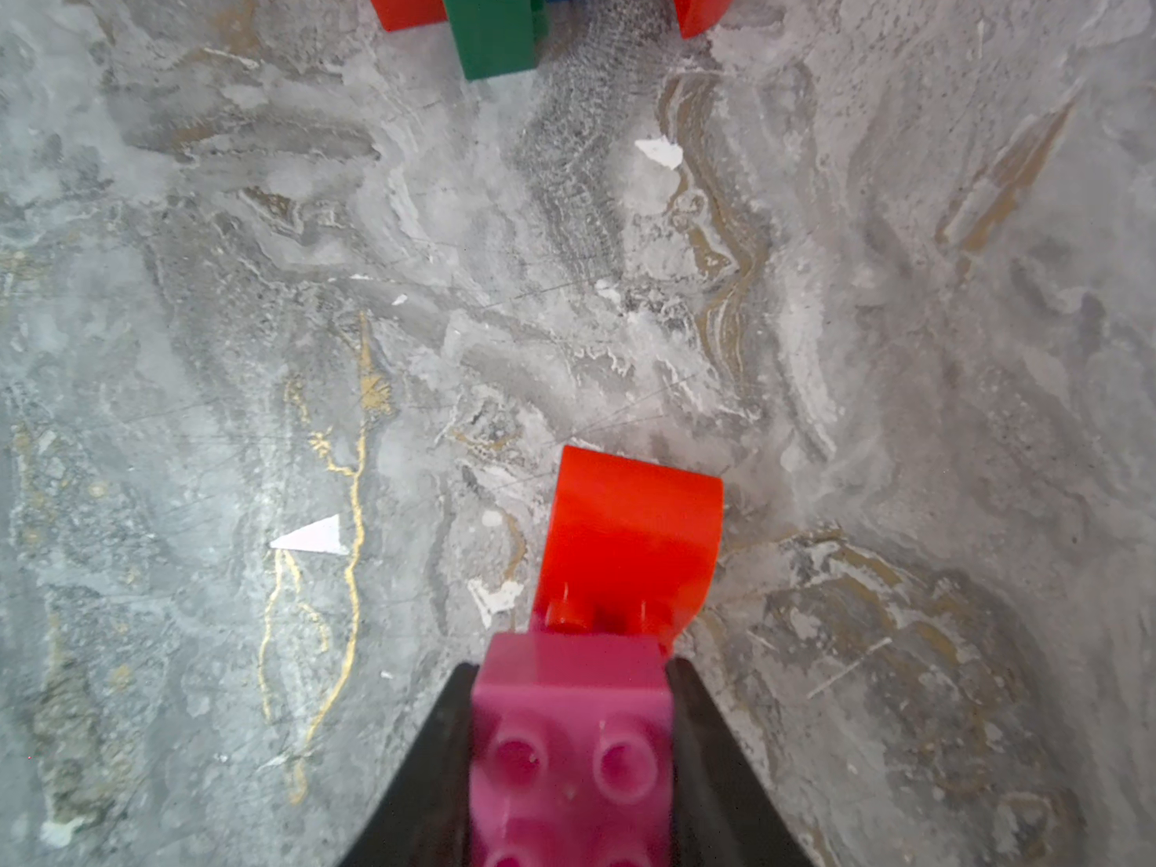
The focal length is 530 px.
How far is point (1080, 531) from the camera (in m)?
0.140
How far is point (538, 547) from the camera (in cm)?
13.8
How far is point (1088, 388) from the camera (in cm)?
14.2
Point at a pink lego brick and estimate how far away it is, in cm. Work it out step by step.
Pixel: (571, 701)
Edges: (471, 751), (670, 751)
Apparent span = 670 - 471 = 199 px
True span ≈ 2.8 cm
Distance from the camera = focal length * true span / apparent span = 530 * 2.8 / 199 = 7.5 cm
